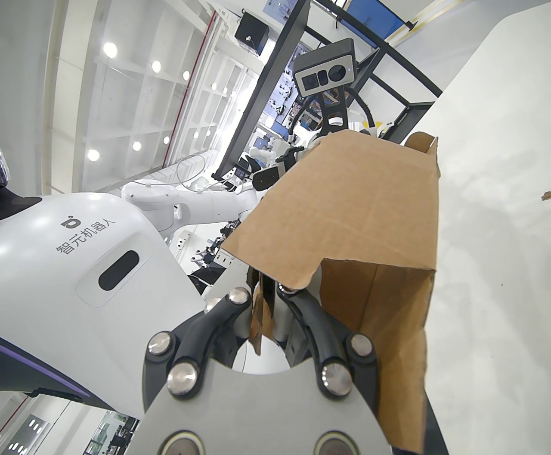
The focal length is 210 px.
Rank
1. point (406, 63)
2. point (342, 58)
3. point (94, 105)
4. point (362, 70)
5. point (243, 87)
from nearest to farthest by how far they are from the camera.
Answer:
point (342, 58) < point (406, 63) < point (362, 70) < point (94, 105) < point (243, 87)

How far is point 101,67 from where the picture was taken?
2851mm

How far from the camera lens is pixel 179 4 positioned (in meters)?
3.321

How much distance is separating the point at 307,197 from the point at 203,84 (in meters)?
5.903

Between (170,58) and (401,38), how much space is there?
4072 mm

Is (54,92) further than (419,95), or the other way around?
(54,92)

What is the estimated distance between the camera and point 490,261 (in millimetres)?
238

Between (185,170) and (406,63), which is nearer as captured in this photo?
(406,63)

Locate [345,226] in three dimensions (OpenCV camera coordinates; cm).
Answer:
(3.4, 0.0, 9.8)

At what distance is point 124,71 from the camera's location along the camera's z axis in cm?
324.6

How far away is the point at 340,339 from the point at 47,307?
0.286 m

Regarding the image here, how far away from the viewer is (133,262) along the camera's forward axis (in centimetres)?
29.2

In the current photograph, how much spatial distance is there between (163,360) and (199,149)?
5.968m

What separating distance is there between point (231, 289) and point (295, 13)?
956mm

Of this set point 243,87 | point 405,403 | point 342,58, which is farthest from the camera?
point 243,87

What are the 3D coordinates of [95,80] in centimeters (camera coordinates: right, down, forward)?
(-263.6, -218.2, 286.5)

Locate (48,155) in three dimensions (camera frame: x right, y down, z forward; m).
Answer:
(-3.529, -1.138, 3.036)

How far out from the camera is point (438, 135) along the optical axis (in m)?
0.422

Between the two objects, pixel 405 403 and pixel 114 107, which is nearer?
pixel 405 403

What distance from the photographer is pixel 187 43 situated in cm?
403.1

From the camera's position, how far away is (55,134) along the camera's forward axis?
2936 mm

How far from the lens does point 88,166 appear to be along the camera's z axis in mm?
3558

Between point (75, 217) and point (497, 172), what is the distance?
58.0cm
